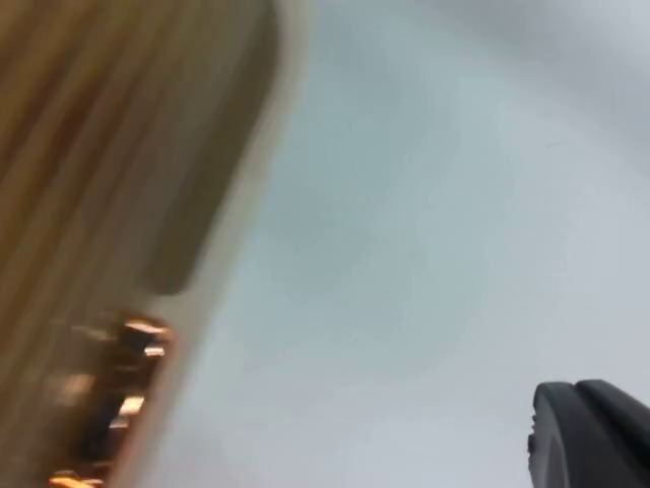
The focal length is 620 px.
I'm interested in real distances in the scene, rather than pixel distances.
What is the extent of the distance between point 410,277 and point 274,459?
11.5cm

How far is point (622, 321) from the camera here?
34.4 centimetres

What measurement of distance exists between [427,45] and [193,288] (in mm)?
200

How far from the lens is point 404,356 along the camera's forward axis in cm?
31.7

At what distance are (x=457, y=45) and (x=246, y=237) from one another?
0.177 m

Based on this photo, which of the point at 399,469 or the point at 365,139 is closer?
the point at 399,469

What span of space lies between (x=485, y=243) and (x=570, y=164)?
7.5 centimetres

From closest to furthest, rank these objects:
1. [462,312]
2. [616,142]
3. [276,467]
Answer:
[276,467] → [462,312] → [616,142]

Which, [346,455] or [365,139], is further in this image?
[365,139]

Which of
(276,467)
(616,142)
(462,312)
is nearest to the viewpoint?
(276,467)

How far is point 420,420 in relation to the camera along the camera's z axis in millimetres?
309

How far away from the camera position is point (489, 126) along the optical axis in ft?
1.196

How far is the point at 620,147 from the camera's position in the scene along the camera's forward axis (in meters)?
0.375

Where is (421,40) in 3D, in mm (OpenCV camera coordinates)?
(55, -128, 374)

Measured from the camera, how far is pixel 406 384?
1.027 feet

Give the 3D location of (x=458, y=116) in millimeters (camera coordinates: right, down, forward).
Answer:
(75, -81, 363)

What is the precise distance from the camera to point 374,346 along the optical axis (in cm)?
31.6

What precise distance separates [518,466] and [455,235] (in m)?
0.238

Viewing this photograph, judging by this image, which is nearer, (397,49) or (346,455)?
(346,455)

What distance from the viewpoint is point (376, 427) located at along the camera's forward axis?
0.305 metres

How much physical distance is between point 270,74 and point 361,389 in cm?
17.9

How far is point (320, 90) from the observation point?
353mm

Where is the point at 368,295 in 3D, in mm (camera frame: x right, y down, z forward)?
(20, 21, 323)
